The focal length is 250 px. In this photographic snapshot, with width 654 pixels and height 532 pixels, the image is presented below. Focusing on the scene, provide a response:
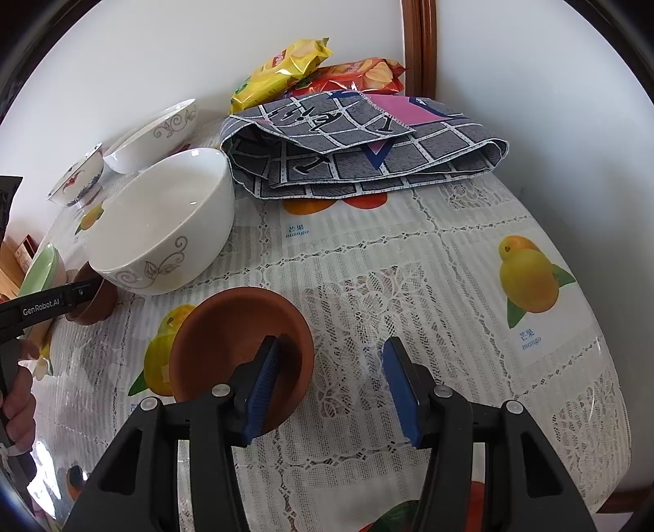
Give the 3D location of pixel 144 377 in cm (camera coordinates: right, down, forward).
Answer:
(-12.5, 6.4, 12.3)

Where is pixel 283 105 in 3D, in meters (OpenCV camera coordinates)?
(-0.058, -0.204, 0.241)

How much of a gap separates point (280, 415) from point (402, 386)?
4.6 cm

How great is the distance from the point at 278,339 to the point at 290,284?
0.155ft

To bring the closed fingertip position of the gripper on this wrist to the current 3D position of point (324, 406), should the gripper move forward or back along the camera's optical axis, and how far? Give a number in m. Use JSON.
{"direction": "back", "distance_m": 0.019}

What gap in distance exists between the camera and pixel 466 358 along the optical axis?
0.115 m

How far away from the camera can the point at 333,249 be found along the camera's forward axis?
0.165 m

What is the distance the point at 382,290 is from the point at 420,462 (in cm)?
9.7

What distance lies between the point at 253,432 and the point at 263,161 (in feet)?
0.664

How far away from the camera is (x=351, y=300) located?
0.143 m

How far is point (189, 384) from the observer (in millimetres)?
97

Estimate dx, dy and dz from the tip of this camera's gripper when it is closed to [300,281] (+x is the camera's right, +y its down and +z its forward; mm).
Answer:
(-21, -35, 25)

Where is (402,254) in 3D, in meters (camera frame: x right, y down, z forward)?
(0.045, -0.016, 0.158)

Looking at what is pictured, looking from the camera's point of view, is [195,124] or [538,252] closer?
[538,252]

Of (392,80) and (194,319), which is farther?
(392,80)

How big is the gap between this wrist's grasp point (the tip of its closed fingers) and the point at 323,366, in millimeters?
11

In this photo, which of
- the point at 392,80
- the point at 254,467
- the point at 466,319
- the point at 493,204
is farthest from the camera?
the point at 392,80

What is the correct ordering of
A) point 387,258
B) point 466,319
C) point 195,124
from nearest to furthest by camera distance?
1. point 466,319
2. point 387,258
3. point 195,124

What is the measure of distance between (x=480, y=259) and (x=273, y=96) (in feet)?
1.207

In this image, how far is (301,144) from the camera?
18.5 centimetres

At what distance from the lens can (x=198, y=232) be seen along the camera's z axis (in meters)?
0.122

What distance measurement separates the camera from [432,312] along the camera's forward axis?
0.133 m

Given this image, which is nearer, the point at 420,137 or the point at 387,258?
the point at 387,258

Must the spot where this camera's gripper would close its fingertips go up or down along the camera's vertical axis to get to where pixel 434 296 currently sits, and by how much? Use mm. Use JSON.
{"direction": "up", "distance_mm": 27}

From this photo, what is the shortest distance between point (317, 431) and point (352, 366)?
3.7 cm

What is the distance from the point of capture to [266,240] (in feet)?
0.583

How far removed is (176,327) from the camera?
0.143 m
